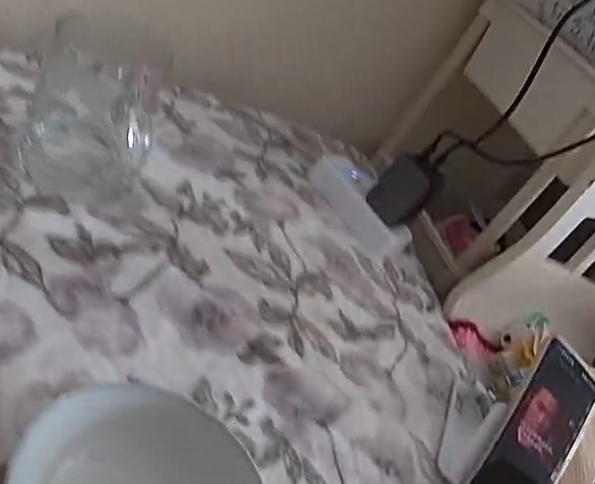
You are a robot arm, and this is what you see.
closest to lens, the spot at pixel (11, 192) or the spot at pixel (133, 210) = the spot at pixel (11, 192)
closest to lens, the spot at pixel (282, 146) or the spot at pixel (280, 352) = the spot at pixel (280, 352)
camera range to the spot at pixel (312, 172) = 55.5 centimeters
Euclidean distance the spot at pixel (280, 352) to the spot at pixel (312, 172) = 24.4 centimeters
